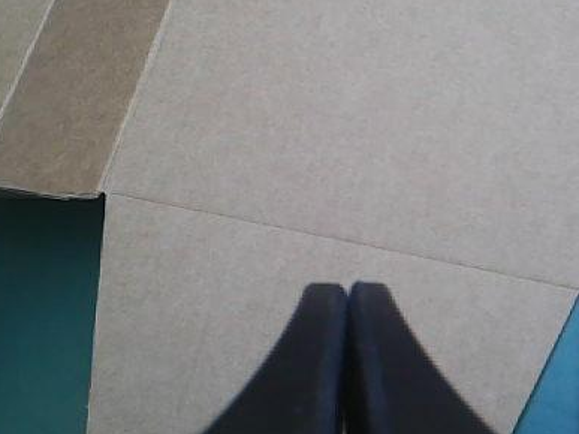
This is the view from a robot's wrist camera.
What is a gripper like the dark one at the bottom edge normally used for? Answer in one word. Grasping
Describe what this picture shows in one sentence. A close-up view of creased brown cardboard with flaps, lying over a blue-green surface, with a dark two-fingered gripper at the bottom edge.
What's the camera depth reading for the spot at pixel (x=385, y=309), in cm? 10.9 centimetres.
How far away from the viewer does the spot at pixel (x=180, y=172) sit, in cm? 30.5 centimetres.
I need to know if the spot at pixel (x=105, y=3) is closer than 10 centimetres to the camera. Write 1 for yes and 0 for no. 0
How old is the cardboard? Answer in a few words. Can't tell from the photo.
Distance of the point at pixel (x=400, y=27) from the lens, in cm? 30.2 centimetres.
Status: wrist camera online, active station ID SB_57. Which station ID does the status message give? The active station ID is SB_57.
